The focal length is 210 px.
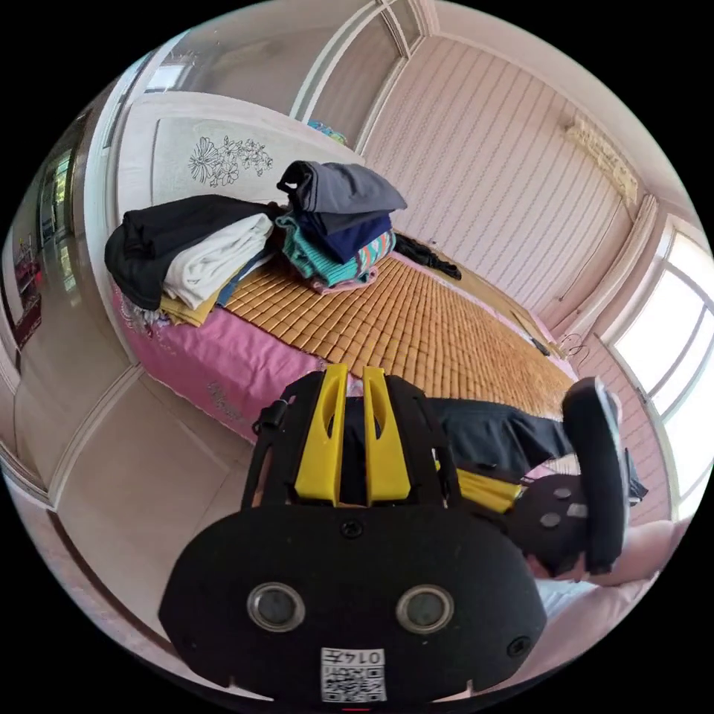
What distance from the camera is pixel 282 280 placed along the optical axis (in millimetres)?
521

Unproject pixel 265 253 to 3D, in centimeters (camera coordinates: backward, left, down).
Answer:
(-48.1, 25.1, -29.4)

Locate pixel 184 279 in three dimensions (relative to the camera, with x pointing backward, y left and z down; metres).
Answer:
(-0.236, 0.267, -0.128)

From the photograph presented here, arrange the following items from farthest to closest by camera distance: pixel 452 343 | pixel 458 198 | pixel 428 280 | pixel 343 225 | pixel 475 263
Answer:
1. pixel 475 263
2. pixel 458 198
3. pixel 428 280
4. pixel 452 343
5. pixel 343 225

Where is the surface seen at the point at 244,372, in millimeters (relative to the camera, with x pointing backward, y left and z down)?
(-331, 201, 15)

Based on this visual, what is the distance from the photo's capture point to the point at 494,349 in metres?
0.73

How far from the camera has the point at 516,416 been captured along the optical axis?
453 millimetres

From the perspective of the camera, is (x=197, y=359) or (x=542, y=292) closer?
(x=197, y=359)

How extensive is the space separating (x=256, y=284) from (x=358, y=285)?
0.983 feet

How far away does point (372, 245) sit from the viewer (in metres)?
0.51

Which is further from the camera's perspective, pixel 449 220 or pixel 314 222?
pixel 449 220

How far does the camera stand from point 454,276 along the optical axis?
126.4cm

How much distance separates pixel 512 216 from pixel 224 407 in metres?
2.56

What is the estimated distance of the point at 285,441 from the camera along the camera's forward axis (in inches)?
2.95

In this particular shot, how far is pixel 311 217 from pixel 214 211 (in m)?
0.21

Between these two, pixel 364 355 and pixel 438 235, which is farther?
pixel 438 235

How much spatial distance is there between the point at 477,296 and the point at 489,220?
113.3 centimetres

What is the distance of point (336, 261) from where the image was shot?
0.45 m

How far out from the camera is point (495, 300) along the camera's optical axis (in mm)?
1364

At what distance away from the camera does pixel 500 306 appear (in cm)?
127.2

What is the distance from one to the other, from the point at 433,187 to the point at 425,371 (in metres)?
2.03

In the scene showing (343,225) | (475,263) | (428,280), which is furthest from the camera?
(475,263)

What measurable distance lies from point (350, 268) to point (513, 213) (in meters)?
2.15
